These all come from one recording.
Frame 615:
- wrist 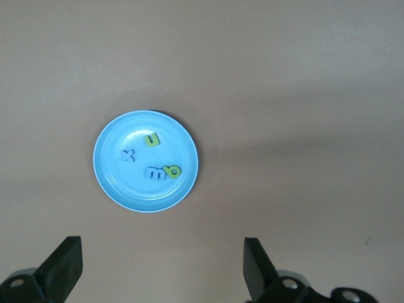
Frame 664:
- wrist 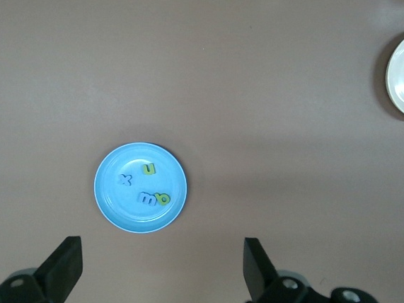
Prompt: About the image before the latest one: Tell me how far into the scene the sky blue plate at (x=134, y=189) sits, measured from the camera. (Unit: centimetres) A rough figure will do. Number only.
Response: 55

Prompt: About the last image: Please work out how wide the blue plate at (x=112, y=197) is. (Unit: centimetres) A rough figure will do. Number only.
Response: 20

